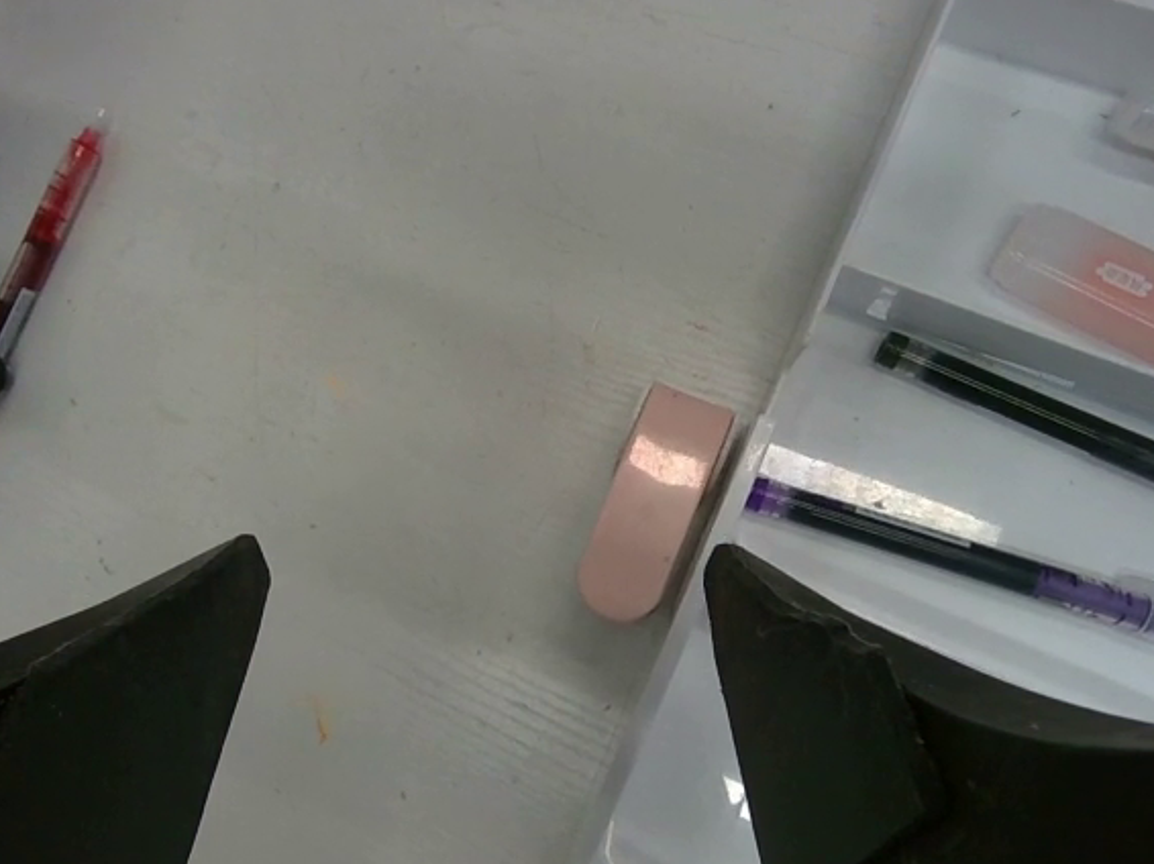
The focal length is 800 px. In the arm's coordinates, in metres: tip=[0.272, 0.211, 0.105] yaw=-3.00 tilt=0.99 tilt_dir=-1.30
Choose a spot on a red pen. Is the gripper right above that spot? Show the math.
Red pen: pixel (74, 176)
Going straight down, the gripper lands at: (551, 558)
Offset right in the picture: about -0.162 m
Offset up in the picture: about 0.127 m
Picture right, in the arm's axes = (cos(yaw), sin(yaw)) = (cos(-3.00), sin(-3.00)) = (-0.990, -0.141)
Picture up, in the arm's axes = (-sin(yaw), cos(yaw)) = (0.141, -0.990)
Move = offset right * picture right + offset up * picture up = -0.162 * (-0.990, -0.141) + 0.127 * (0.141, -0.990) = (0.178, -0.103) m
New position = tip + move = (0.272, 0.211) + (0.178, -0.103) = (0.450, 0.108) m
Length of the move = sqrt(0.178^2 + (-0.103)^2) = 0.206 m
Lined up (within 0.02 m)? 0.206 >= 0.02, so no
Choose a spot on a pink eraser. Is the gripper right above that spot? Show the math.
Pink eraser: pixel (682, 433)
Going straight down, the gripper lands at: (551, 558)
Offset right in the picture: about 0.038 m
Offset up in the picture: about 0.033 m
Picture right, in the arm's axes = (cos(yaw), sin(yaw)) = (cos(-3.00), sin(-3.00)) = (-0.990, -0.141)
Picture up, in the arm's axes = (-sin(yaw), cos(yaw)) = (0.141, -0.990)
Move = offset right * picture right + offset up * picture up = 0.038 * (-0.990, -0.141) + 0.033 * (0.141, -0.990) = (-0.033, -0.038) m
New position = tip + move = (0.272, 0.211) + (-0.033, -0.038) = (0.239, 0.173) m
Length of the move = sqrt((-0.033)^2 + (-0.038)^2) = 0.050 m
Lined up (within 0.02 m)? 0.050 >= 0.02, so no
